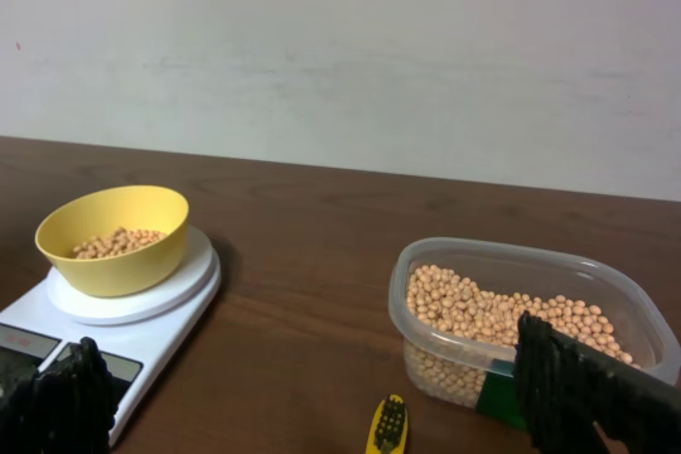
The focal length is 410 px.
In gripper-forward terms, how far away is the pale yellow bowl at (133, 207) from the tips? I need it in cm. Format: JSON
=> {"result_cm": 28.5}
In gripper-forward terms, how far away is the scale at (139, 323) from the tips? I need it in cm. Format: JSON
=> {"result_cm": 18.5}
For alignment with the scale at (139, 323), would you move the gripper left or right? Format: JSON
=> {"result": "left"}
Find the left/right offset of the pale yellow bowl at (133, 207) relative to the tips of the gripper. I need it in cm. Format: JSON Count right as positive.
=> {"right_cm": -15.9}
